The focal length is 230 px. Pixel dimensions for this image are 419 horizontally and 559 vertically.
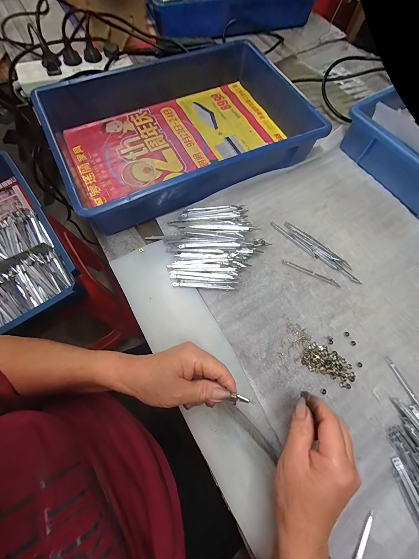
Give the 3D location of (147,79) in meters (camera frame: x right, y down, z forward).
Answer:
(-0.121, -0.392, 0.458)

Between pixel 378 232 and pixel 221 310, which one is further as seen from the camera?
pixel 378 232

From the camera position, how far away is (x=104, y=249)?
36.5 cm

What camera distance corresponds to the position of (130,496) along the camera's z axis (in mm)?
271

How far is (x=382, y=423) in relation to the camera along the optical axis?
29.1 centimetres

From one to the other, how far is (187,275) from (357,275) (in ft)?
0.88

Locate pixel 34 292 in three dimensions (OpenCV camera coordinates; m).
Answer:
(-0.331, 0.025, 0.440)

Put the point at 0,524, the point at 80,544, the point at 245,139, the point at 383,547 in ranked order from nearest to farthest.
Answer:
the point at 0,524 < the point at 80,544 < the point at 383,547 < the point at 245,139

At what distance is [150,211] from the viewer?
0.37 metres

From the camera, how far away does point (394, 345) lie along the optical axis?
0.33m

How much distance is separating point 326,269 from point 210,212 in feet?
0.67

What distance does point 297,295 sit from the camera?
35.4 cm

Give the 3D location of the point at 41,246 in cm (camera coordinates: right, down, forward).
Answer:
(-32.4, -6.4, 45.0)

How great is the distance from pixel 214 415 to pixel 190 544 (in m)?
0.19

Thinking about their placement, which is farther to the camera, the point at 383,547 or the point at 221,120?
the point at 221,120

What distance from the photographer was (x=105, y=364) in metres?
0.24

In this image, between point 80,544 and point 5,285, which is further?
point 5,285

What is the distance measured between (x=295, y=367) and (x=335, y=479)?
0.449ft

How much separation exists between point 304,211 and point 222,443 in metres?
0.38

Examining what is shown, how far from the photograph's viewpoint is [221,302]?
0.34 m

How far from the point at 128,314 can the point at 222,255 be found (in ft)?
1.38

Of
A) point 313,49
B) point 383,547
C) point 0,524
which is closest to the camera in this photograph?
point 0,524

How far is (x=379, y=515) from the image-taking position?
0.842ft
